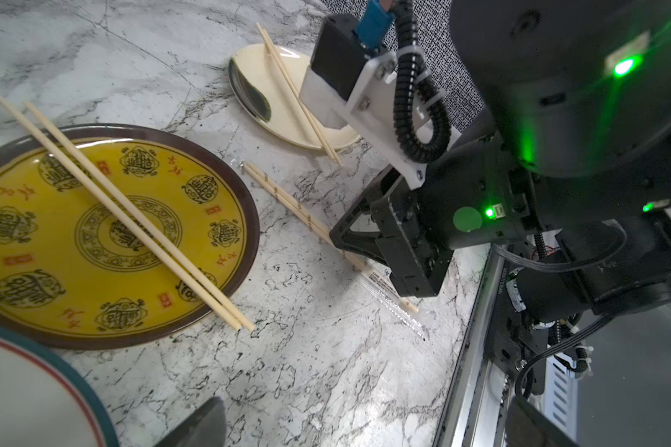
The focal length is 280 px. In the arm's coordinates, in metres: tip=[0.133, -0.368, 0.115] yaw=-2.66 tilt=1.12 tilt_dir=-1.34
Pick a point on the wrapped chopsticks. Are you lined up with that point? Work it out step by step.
Wrapped chopsticks: at (293, 203)
Spot straight below the gripper: (285, 428)
Error right in the picture ≈ -0.016 m (measured in the arm's xy plane; from this camera angle, the point appears right of the landing spot)
Error up in the picture ≈ 0.161 m
Picture right, in the arm's axes = (cos(yaw), sin(yaw)) = (cos(-2.66), sin(-2.66)) = (-0.886, -0.463)
Picture up, in the arm's axes = (-sin(yaw), cos(yaw)) = (0.463, -0.886)
Move = error right × picture right + error up × picture up = -0.016 × (-0.886, -0.463) + 0.161 × (0.463, -0.886) = (0.089, -0.135) m
New position = tip + move = (0.133, -0.368) + (0.089, -0.135) = (0.222, -0.503) m
Distance to move = √(0.089² + (-0.135)²) = 0.162 m
Lined up (within 0.02 m)? 0.162 ≥ 0.02, so no
